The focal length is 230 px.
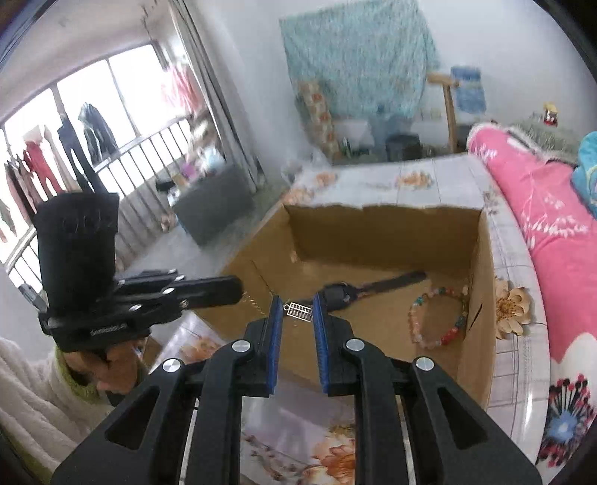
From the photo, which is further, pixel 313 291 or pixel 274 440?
pixel 313 291

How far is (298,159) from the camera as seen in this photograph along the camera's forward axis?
1767 mm

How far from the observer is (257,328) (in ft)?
0.301

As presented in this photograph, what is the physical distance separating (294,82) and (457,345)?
7.519 ft

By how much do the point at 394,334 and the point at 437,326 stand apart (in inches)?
2.22

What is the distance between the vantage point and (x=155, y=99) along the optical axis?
1918mm

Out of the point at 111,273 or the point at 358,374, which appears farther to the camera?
the point at 111,273

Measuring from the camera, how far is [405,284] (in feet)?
0.967

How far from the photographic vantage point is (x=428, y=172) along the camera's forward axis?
0.512 metres

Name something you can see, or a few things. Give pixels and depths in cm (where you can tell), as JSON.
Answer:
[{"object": "small gold charm", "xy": [298, 310], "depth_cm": 13.2}, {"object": "cardboard box", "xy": [481, 298], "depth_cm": 15.9}, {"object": "fine chain", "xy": [252, 302]}, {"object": "beaded bracelet", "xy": [436, 317]}, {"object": "table", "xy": [514, 373]}]

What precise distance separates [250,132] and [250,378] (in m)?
1.992

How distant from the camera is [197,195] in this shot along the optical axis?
4.832ft

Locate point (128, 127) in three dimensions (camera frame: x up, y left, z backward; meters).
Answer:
(1.358, 1.905, -1.816)

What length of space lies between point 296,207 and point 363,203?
0.217m

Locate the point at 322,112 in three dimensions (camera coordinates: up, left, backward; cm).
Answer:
(116.0, -22.3, -173.6)

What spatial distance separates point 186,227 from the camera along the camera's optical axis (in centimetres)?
151.6

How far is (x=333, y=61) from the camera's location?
1.480 m

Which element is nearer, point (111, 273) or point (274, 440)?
point (111, 273)
